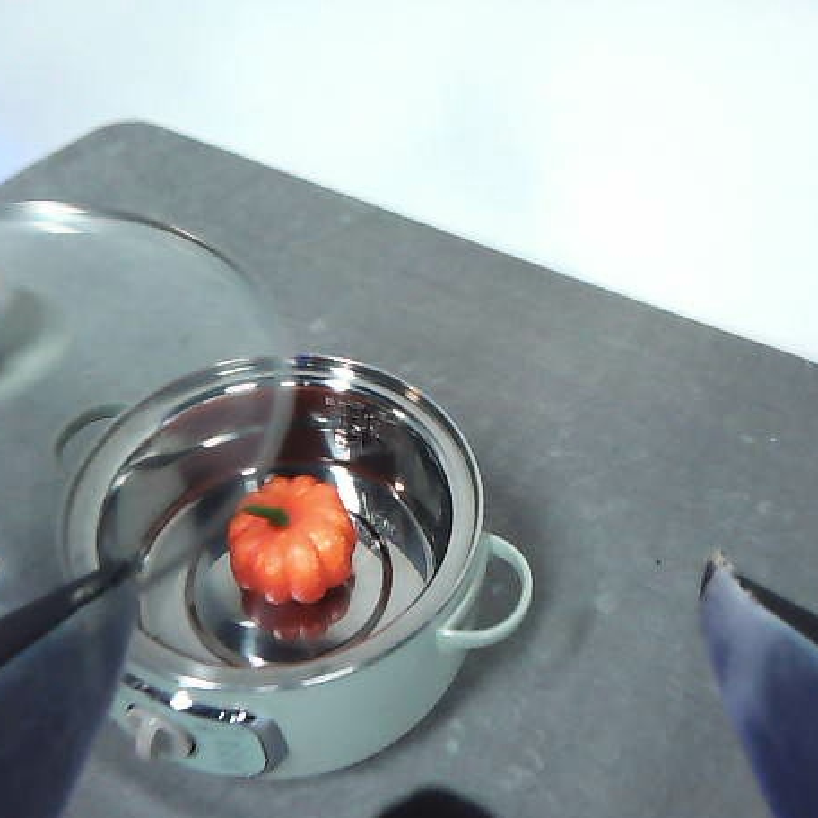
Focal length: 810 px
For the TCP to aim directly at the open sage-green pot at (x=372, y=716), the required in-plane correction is three centimetres to the left and twenty-three centimetres down.
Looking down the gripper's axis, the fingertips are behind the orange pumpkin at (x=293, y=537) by thirty-one centimetres.
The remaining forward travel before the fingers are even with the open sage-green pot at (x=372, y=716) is twenty-four centimetres.
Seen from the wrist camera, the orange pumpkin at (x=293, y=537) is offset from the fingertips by eight centimetres to the left.
